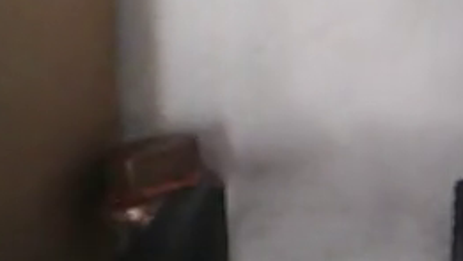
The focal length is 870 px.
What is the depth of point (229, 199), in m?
0.14
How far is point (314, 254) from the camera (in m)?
0.14
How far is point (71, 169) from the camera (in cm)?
12.4
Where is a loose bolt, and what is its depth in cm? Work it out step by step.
Pixel: (151, 174)
Opposite edges: (104, 199), (200, 150)
Apparent size = sqrt((200 - 104)^2 + (199 - 150)^2) = 108 px
Physical size ≈ 1.6 cm
Distance = focal length * physical size / apparent size = 870 * 1.6 / 108 = 12.9 cm
